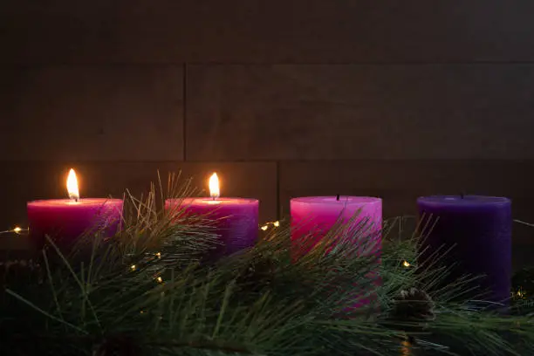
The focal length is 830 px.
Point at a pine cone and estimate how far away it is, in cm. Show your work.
Position in the image: (414, 306)
Endpoints: (394, 304), (433, 307)
Apparent size = sqrt((433 - 394)^2 + (307 - 304)^2) = 39 px
True size: about 2.8 cm
Distance = focal length * true size / apparent size = 830 * 2.8 / 39 = 59.6 cm
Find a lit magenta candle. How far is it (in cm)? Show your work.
Position in the image: (72, 216)
Endpoints: (29, 222), (121, 210)
Apparent size = sqrt((121 - 29)^2 + (222 - 210)^2) = 93 px
True size: about 7.5 cm
Distance = focal length * true size / apparent size = 830 * 7.5 / 93 = 66.9 cm
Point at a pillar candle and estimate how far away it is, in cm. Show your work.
Position in the image: (352, 222)
Endpoints: (309, 196), (380, 283)
Apparent size = sqrt((380 - 309)^2 + (283 - 196)^2) = 112 px
True size: about 9.2 cm
Distance = focal length * true size / apparent size = 830 * 9.2 / 112 = 68.2 cm
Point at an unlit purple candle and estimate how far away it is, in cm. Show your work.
Position in the image: (470, 240)
Endpoints: (436, 196), (509, 297)
Apparent size = sqrt((509 - 436)^2 + (297 - 196)^2) = 125 px
True size: about 10.4 cm
Distance = focal length * true size / apparent size = 830 * 10.4 / 125 = 69.1 cm
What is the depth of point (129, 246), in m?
0.607
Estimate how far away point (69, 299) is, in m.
0.509
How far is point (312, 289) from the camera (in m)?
0.562
